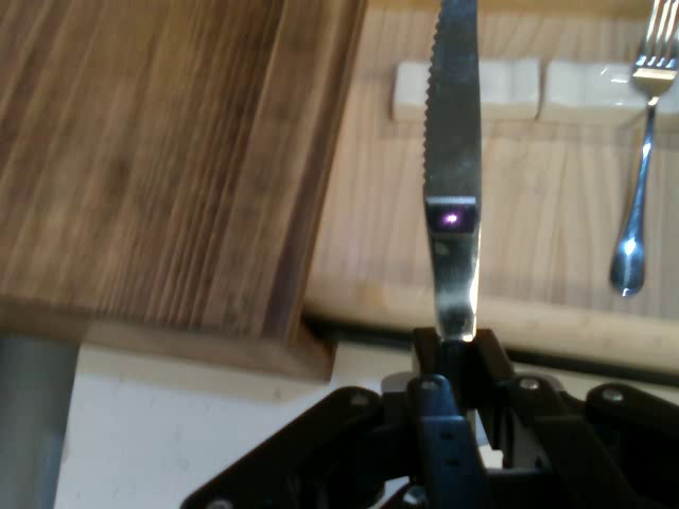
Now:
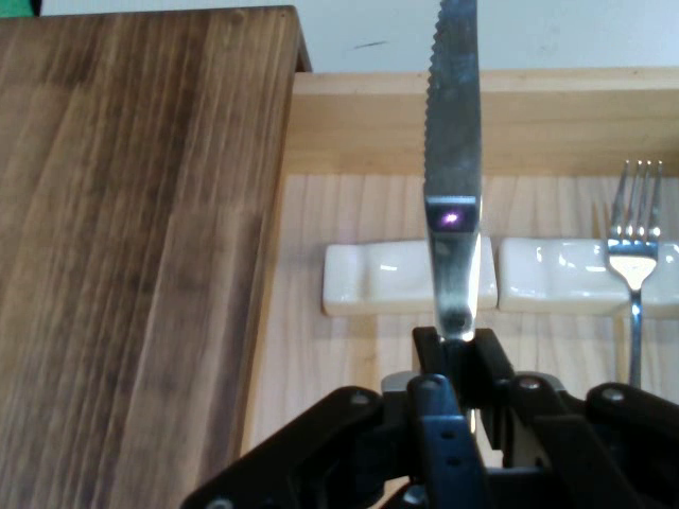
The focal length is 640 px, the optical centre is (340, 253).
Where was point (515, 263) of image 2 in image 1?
[555, 79]
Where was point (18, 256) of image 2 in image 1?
[166, 26]
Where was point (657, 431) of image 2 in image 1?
on the gripper
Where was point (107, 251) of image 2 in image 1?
[236, 25]
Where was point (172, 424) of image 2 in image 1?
[284, 143]
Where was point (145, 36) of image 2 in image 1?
out of view
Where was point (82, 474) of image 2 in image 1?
[217, 173]
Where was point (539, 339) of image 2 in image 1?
[568, 144]
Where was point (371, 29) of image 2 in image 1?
out of view
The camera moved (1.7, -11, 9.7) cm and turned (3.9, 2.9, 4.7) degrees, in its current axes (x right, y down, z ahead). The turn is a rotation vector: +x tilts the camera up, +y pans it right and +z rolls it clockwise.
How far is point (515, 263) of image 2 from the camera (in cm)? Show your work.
Match in image 1: (555, 79)
Lens distortion: small
Without the rotation = (555, 79) rotated by (-3.9, -2.9, -4.7) degrees = (504, 112)
Disparity in y = 112 − 263 = -151 px
Pixels from centre = 112 − 253 = -141 px
Depth = (focal length × move down − pixels from centre × move ahead) / disparity = (640 × (-11) − (-141) × 9.7) / (-151) = (-7040 − (-1367.7)) / (-151) = -5672.3 / (-151) = 37.6 cm
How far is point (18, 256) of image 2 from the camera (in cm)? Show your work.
Match in image 1: (166, 26)
Lens distortion: small
Without the rotation = (166, 26) rotated by (-3.9, -2.9, -4.7) degrees = (118, 87)
Disparity in y = 87 − 256 = -169 px
Pixels from centre = 87 − 253 = -166 px
Depth = (focal length × move down − pixels from centre × move ahead) / disparity = (640 × (-11) − (-166) × 9.7) / (-169) = (-7040 − (-1610.2)) / (-169) = -5429.8 / (-169) = 32.1 cm
